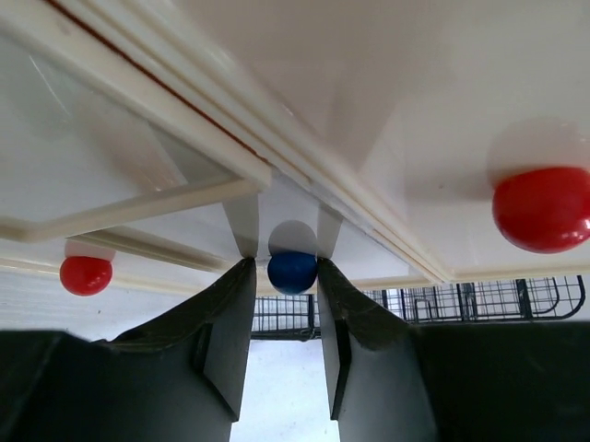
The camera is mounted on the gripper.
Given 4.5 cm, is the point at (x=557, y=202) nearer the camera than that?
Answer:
no
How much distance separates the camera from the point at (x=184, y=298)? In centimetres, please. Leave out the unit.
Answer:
24.5
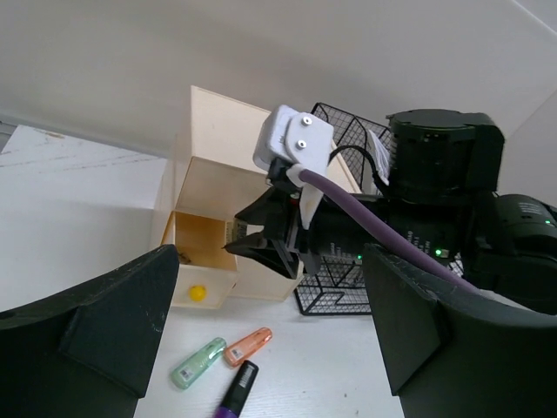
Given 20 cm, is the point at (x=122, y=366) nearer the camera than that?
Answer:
yes
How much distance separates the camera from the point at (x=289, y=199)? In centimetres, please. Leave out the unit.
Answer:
26.9
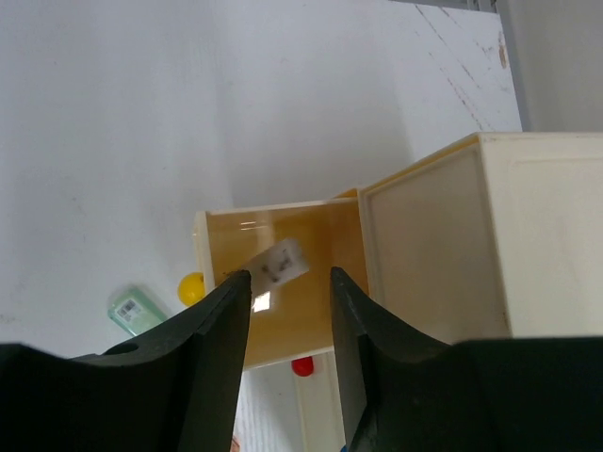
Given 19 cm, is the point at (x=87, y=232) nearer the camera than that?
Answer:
no
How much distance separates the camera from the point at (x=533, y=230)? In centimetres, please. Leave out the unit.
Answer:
11.7
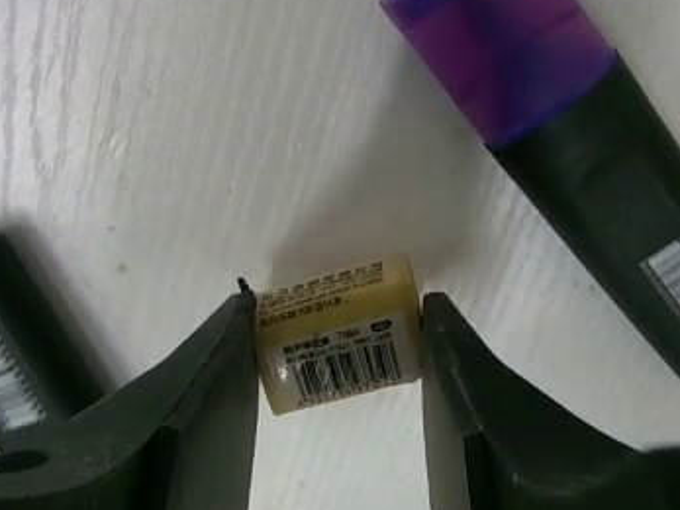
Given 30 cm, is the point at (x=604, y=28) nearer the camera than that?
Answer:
yes
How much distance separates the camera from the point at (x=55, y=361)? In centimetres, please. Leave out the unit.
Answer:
16.0
